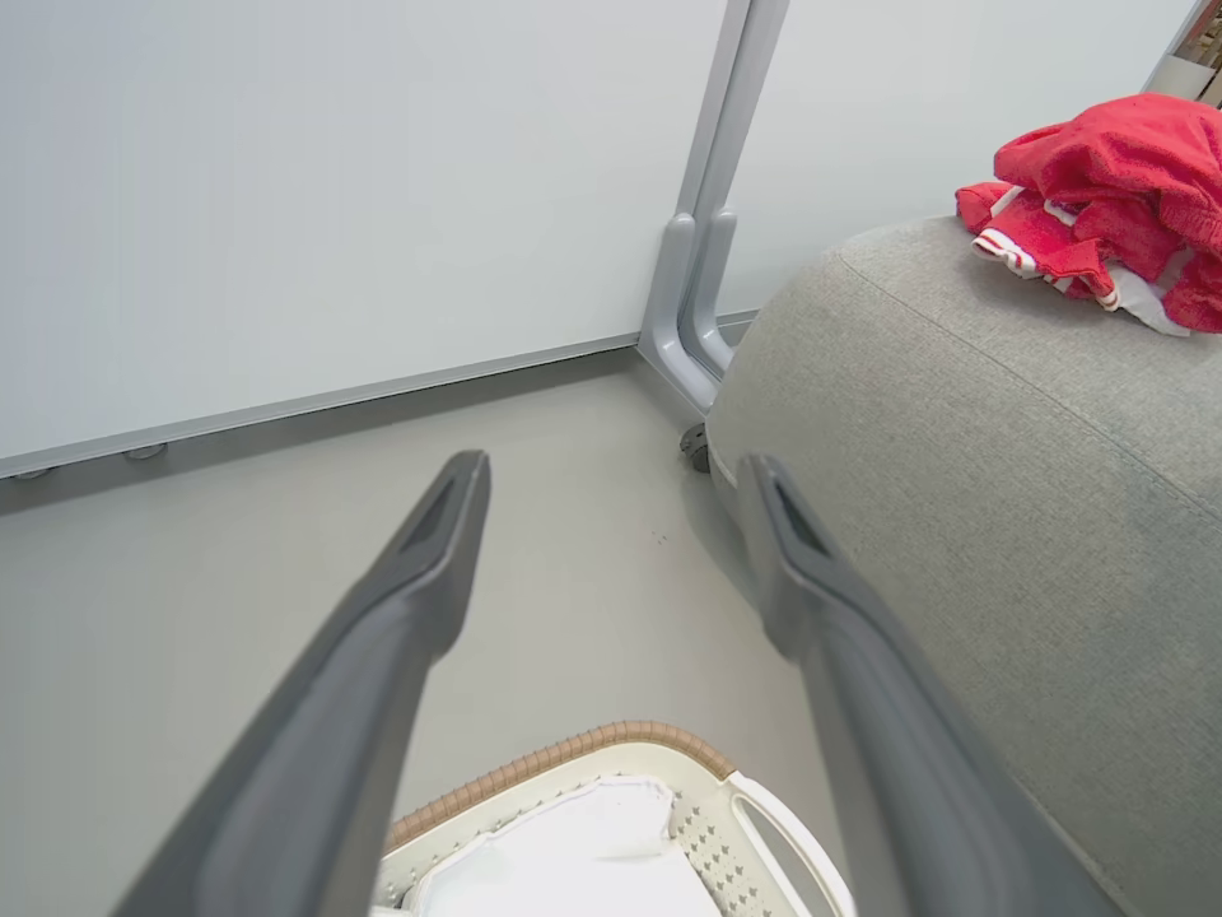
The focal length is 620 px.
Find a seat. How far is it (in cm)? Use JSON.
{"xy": [1055, 511], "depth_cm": 37.5}
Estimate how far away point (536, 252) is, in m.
0.686
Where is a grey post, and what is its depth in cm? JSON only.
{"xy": [705, 255], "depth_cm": 80.1}
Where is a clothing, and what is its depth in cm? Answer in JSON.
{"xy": [1143, 191], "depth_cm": 37.6}
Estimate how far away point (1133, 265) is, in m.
0.400
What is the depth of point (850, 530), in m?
0.499
